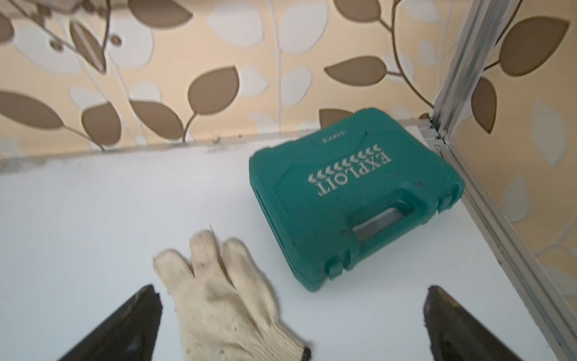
The surface at (1, 192) and the surface at (98, 341): which of them is farther from the lens?

The surface at (1, 192).

Is the separation between the surface at (323, 9) and the camera under 76 centimeters? True or false?

true

Which has more distance from the camera: the surface at (255, 127) or the surface at (528, 21)?

It's the surface at (255, 127).

Can you tell how far the surface at (169, 71) is from the camera in cm?

About 41.3 centimeters from the camera.

What depth would a depth sensor at the camera report for the surface at (189, 165) in cm?

Depth: 45.5 centimeters.

